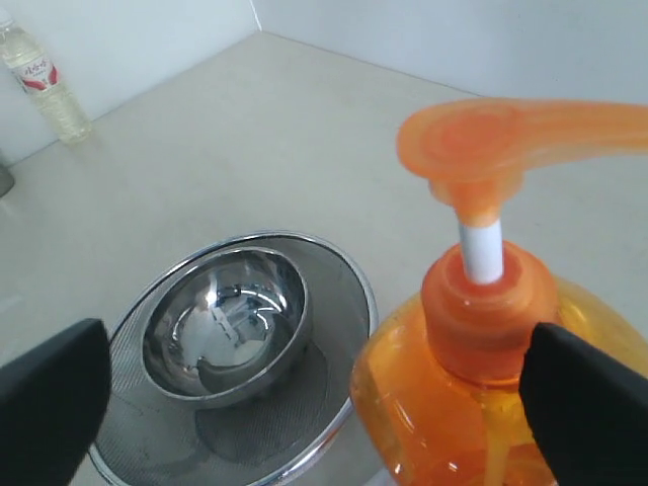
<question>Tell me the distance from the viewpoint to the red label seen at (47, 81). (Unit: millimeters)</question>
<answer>813 mm</answer>
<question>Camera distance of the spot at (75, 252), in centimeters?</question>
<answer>64.7 cm</answer>
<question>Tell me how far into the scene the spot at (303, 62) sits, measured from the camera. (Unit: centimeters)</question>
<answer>93.9 cm</answer>
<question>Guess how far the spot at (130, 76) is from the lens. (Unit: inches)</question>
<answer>36.7 in</answer>
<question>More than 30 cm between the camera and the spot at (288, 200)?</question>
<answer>yes</answer>
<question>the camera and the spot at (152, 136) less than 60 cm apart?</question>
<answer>no</answer>
